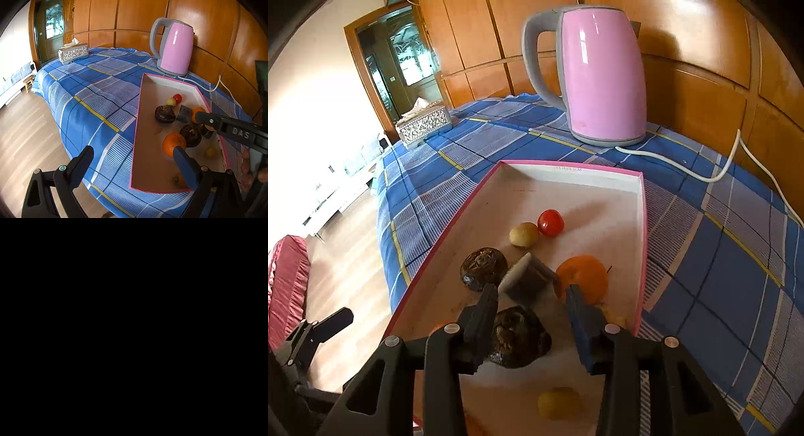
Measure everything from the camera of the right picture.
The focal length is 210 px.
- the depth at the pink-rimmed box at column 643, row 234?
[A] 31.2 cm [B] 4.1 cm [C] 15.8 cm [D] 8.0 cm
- [C] 15.8 cm
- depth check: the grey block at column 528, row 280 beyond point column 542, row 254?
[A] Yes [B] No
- [B] No
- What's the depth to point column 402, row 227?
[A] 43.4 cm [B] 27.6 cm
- [B] 27.6 cm
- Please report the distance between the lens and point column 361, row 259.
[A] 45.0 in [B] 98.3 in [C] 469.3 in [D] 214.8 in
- [A] 45.0 in
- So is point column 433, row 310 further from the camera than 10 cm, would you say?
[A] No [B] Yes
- [B] Yes
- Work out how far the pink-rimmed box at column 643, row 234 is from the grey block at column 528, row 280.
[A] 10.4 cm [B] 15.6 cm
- [A] 10.4 cm
